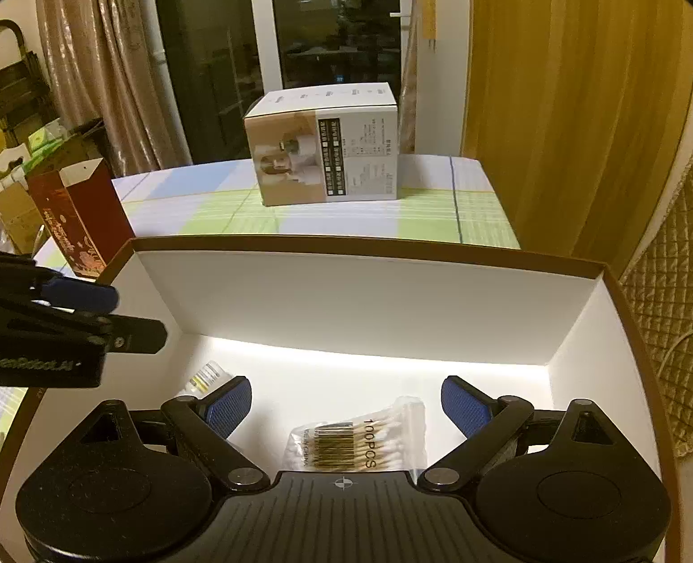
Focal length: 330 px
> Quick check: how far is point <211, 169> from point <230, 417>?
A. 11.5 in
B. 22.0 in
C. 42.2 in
B.
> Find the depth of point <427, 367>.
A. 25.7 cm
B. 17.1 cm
A.
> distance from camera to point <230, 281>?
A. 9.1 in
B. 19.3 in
A.
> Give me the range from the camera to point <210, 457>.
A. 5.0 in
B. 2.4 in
B.
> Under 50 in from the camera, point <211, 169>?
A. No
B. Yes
B.
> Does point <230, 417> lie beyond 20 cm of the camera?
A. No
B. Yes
A.
